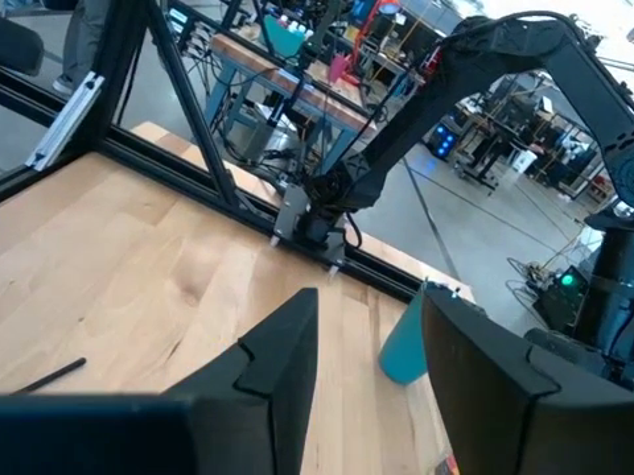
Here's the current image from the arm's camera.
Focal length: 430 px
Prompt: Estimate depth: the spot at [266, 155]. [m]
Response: 2.800 m

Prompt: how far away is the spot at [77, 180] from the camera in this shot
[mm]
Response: 568 mm

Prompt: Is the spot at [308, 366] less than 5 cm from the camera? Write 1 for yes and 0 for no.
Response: 0

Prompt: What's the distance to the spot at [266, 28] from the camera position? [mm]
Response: 1848 mm

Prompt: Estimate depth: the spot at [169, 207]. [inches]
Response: 24.4 in

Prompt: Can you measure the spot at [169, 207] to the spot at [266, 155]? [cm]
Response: 223.8 cm

